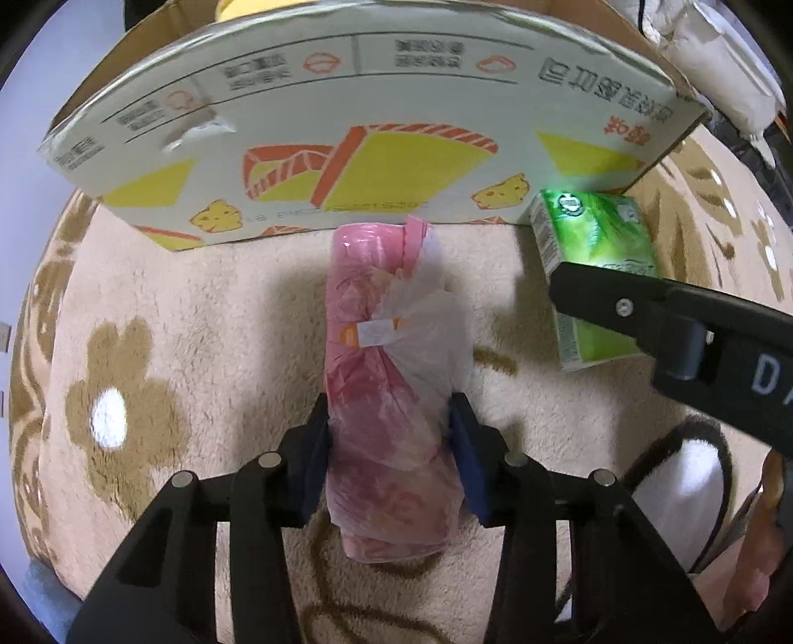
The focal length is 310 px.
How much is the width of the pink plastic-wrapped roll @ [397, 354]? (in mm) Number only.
49
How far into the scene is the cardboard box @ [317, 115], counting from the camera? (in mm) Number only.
69
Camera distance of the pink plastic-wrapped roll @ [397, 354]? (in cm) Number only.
10.5
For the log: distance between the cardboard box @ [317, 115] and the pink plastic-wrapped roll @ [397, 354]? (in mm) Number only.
80
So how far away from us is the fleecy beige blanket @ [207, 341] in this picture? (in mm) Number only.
127
